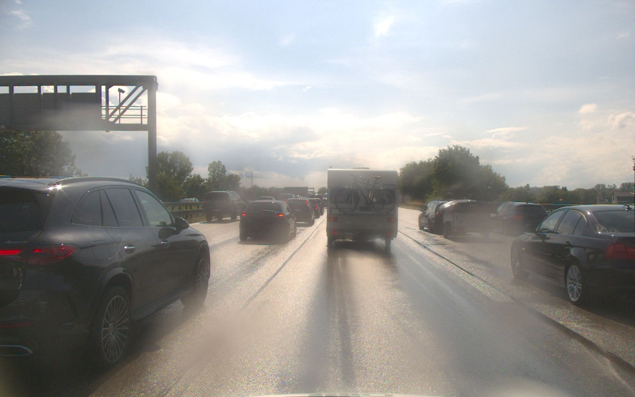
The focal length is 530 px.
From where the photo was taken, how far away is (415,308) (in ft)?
24.8

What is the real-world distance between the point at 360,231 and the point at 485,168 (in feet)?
219

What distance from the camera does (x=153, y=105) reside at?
30.2 m

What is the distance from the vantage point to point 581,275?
780cm

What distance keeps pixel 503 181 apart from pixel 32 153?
6081 centimetres

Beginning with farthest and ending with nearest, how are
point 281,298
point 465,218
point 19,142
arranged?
point 19,142
point 465,218
point 281,298

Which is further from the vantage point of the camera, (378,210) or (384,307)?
(378,210)

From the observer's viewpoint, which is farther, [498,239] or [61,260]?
[498,239]

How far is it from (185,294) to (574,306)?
548 cm

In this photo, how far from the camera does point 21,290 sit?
3.56 m

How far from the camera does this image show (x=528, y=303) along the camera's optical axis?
25.5 feet

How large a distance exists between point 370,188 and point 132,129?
18794 mm

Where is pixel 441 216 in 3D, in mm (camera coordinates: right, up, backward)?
(4976, -868, -22405)

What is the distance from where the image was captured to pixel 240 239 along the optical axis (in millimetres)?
18675

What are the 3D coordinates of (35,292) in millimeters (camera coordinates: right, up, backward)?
(-1917, -619, -3570)

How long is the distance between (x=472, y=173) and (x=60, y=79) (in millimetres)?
58802

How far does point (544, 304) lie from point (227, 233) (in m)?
17.0

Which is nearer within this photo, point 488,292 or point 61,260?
point 61,260

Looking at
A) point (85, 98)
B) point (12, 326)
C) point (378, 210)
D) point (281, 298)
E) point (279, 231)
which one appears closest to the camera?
point (12, 326)

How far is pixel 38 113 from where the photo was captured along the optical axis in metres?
31.1

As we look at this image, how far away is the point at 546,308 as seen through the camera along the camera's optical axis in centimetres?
753

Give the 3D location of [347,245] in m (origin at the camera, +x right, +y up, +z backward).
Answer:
(0.73, -1.41, -15.81)

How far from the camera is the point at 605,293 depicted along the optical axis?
23.5 ft
